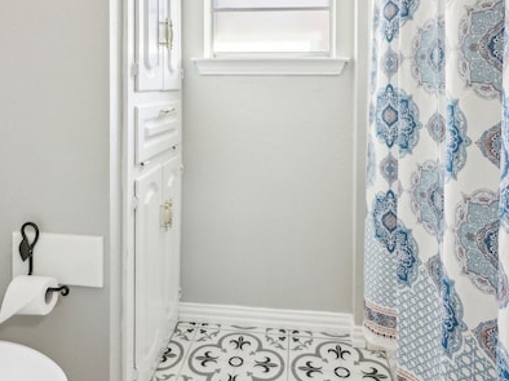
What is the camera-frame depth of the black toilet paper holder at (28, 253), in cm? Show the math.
Edge pixels: (26, 221), (64, 296)
Real size parallel to the image plane ≈ 24.5 cm
Size in the image = √((64 - 26)² + (296 - 221)²) = 84 px
Focal length ≈ 440 px
Distance from the camera = focal length × real size / size in the image = 440 × 24.5 / 84 = 128.3 cm
